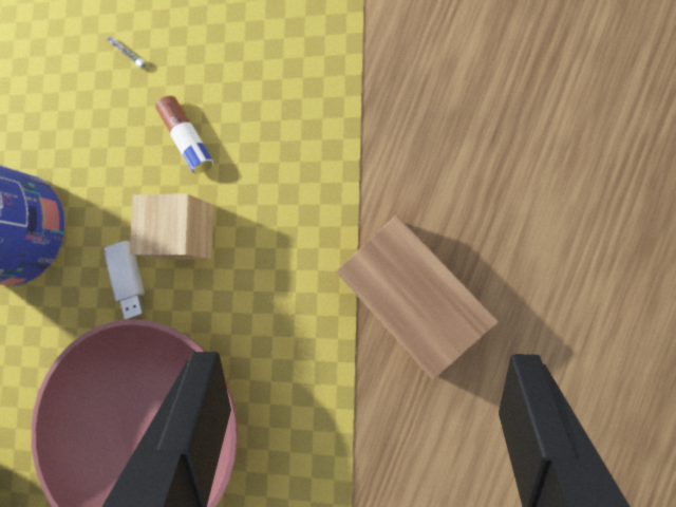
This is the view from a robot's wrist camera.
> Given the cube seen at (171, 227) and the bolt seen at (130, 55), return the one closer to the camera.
the cube
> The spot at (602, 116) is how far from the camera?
29.1 centimeters
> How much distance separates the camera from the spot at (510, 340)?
28.9 centimeters
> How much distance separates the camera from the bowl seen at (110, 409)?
32.7 centimeters
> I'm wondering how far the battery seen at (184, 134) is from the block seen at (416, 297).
16.9 centimeters
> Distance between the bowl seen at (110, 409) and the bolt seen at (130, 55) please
22.4 centimeters
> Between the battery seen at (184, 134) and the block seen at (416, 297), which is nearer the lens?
the block
